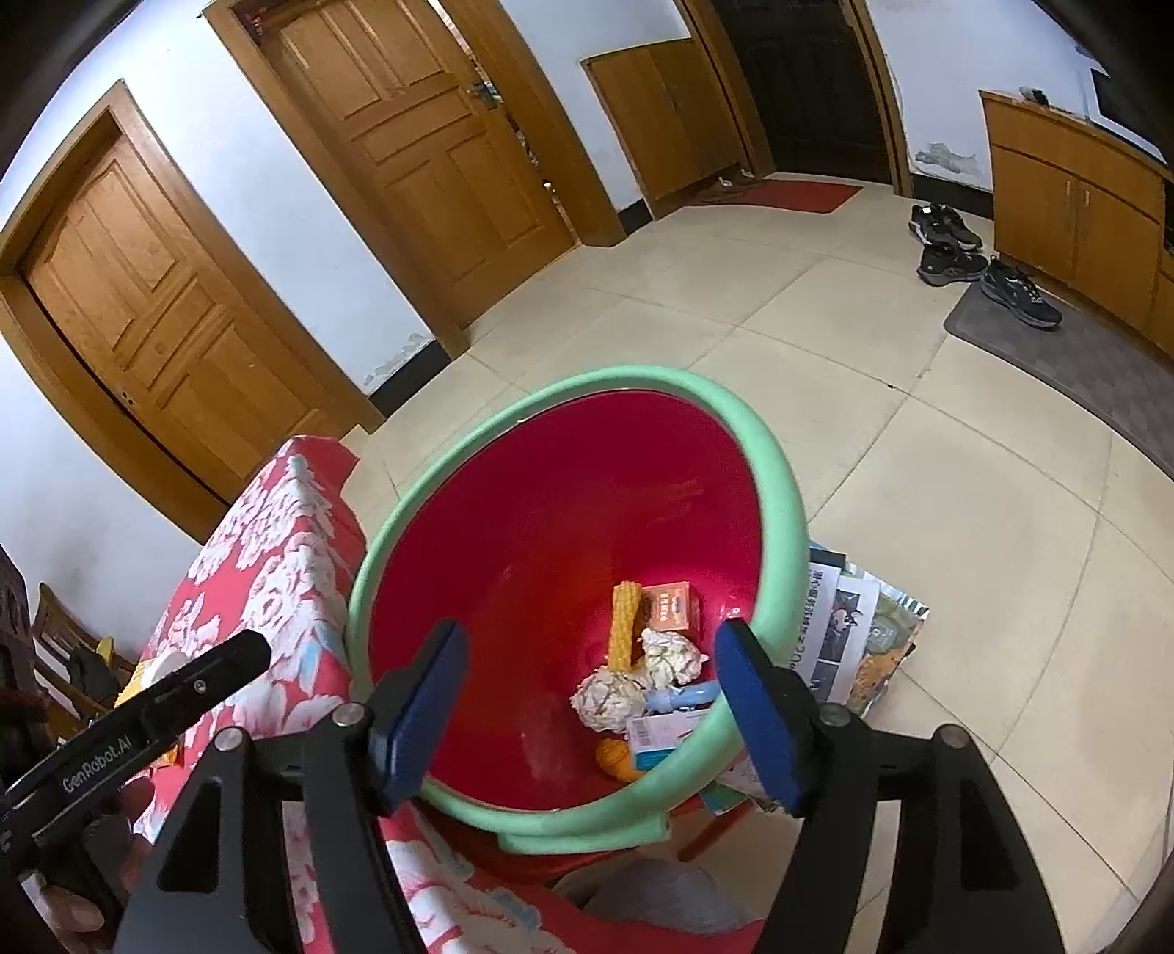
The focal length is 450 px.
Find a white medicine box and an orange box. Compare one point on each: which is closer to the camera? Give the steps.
White medicine box: at (660, 732), depth ≈ 30.4 cm
Orange box: at (670, 607), depth ≈ 37.6 cm
Depths: 30.4 < 37.6
Closer: white medicine box
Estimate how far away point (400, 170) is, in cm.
133.2
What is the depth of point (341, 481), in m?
0.467
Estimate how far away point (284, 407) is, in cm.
157.4
